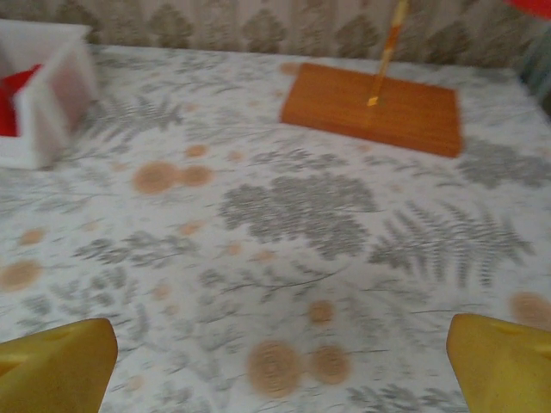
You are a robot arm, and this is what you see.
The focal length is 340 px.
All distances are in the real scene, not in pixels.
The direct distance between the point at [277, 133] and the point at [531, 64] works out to 43.0 centimetres.
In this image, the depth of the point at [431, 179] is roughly 36.2 centimetres.
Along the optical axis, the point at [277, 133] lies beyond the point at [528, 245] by 8.6 centimetres.
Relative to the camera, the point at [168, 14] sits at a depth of 49.2 centimetres.
